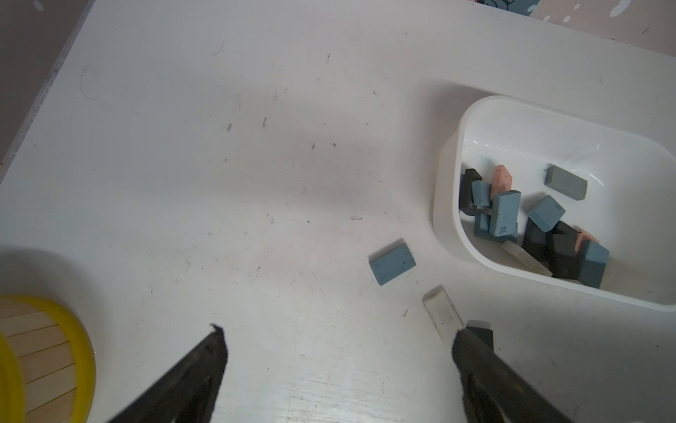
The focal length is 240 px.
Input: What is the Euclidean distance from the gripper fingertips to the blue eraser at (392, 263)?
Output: The blue eraser at (392, 263) is 6.5 in away.
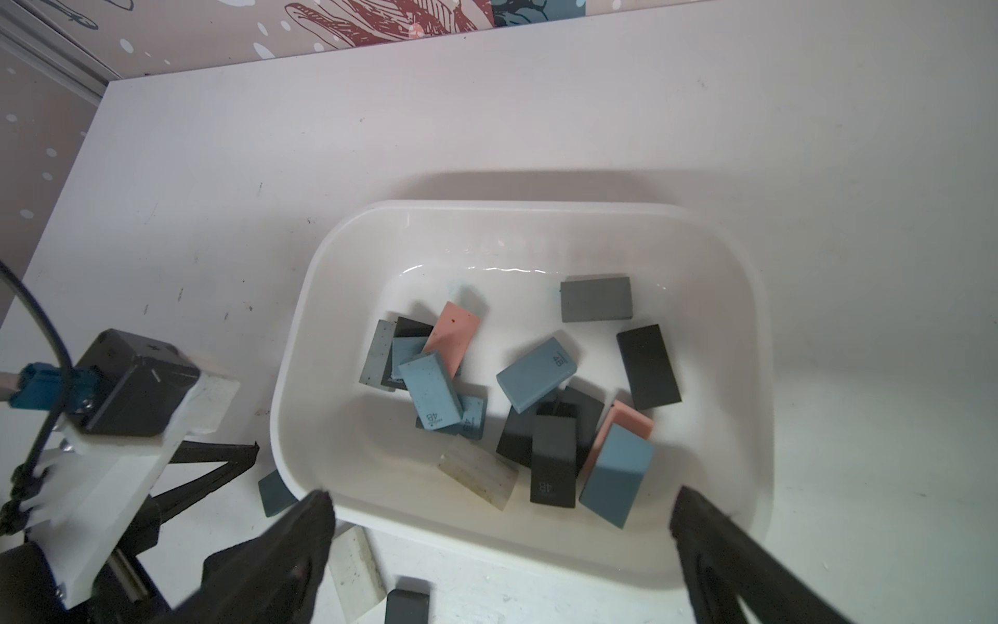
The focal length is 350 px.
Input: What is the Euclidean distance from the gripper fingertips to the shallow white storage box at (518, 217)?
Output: The shallow white storage box at (518, 217) is 5.9 in away.
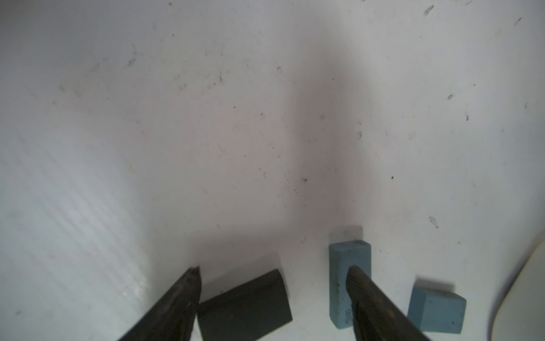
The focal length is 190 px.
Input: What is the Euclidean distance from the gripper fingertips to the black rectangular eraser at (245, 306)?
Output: The black rectangular eraser at (245, 306) is 0.8 in away.
